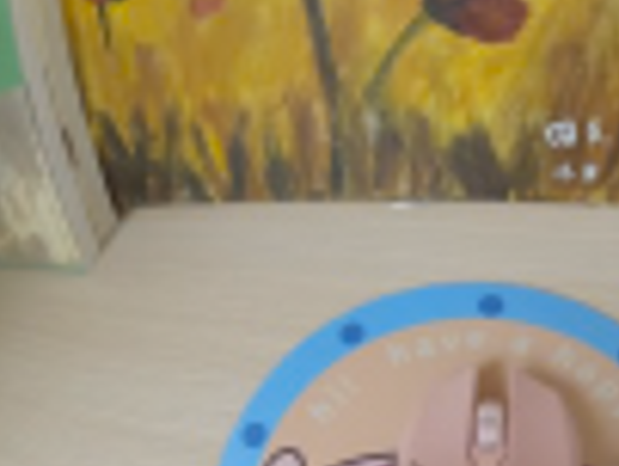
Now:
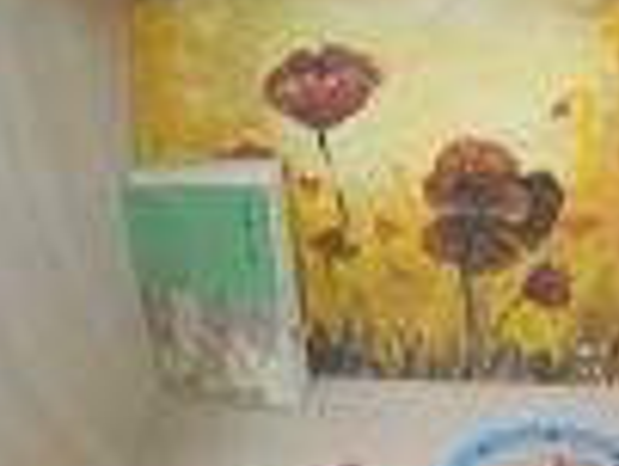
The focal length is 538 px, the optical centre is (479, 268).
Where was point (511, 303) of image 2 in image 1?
[402, 30]
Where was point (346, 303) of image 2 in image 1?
[133, 75]
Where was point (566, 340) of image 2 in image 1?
[521, 109]
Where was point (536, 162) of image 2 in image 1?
out of view
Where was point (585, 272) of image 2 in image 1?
out of view
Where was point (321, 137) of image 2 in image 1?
out of view
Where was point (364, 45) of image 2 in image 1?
out of view
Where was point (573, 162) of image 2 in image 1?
out of view
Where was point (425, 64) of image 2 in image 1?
out of view
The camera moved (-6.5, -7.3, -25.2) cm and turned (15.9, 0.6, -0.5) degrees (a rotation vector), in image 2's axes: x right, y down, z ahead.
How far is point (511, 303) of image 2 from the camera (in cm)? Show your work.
Same point in image 1: (402, 30)
Lens distortion: too large to triangulate
Estimated depth ≈ 49.4 cm
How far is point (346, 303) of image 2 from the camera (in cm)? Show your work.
Same point in image 1: (133, 75)
Lens distortion: too large to triangulate
Estimated depth ≈ 50.5 cm
